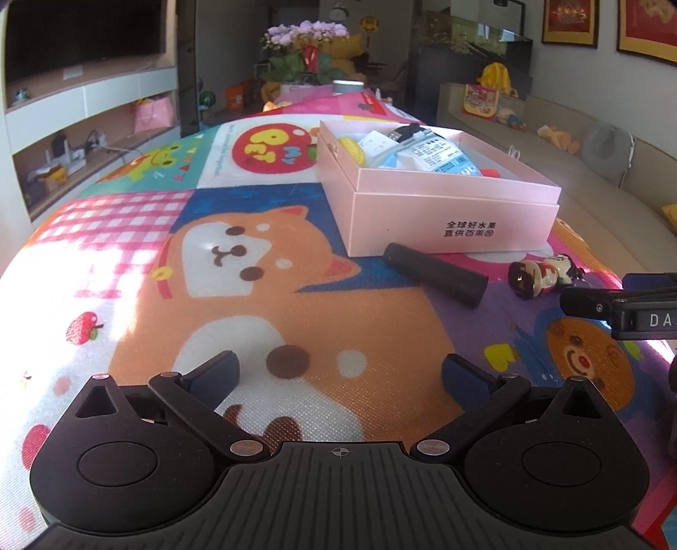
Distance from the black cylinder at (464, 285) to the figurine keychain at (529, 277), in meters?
About 0.056 m apart.
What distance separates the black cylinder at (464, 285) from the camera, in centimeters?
Roughly 18.8 cm.
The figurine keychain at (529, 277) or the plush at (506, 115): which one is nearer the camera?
Closer: the figurine keychain
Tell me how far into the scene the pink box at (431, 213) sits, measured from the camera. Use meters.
It's roughly 0.218 m from the lens.
